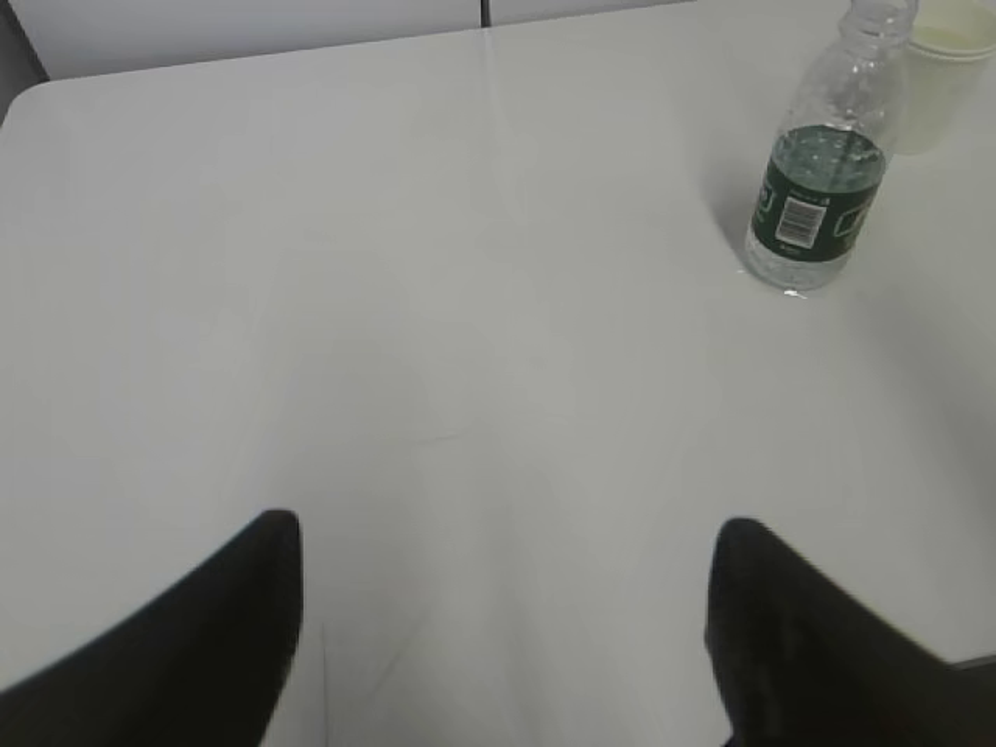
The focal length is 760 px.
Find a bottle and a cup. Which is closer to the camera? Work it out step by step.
Bottle: pixel (817, 179), depth ≈ 41.4 cm
Cup: pixel (950, 86), depth ≈ 52.0 cm
Comparison: 41.4 < 52.0
Closer to the camera: bottle
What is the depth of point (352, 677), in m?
0.335
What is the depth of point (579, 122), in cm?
59.9
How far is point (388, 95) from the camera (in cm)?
63.1
